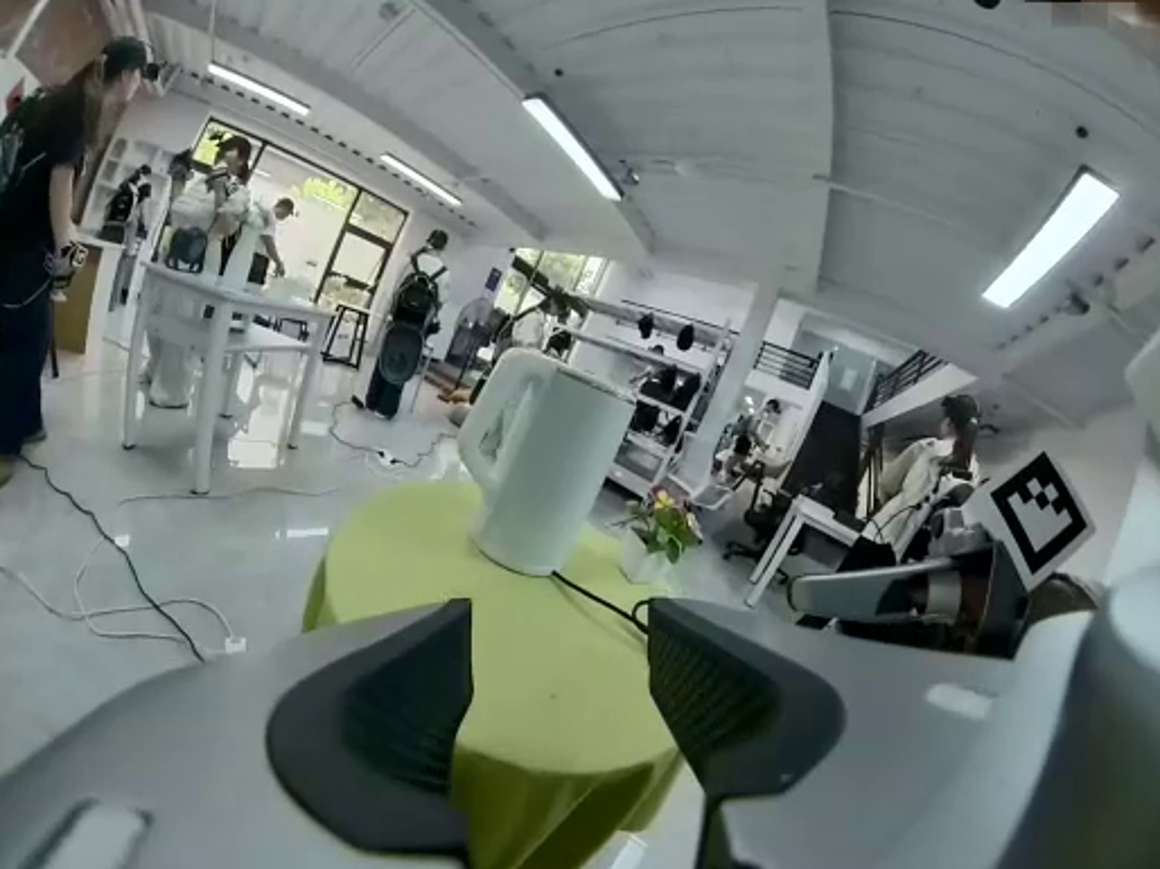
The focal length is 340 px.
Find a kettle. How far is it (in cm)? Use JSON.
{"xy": [542, 434], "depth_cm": 37.9}
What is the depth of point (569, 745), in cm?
20.5
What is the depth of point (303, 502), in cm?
123.8
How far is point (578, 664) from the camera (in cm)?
29.3
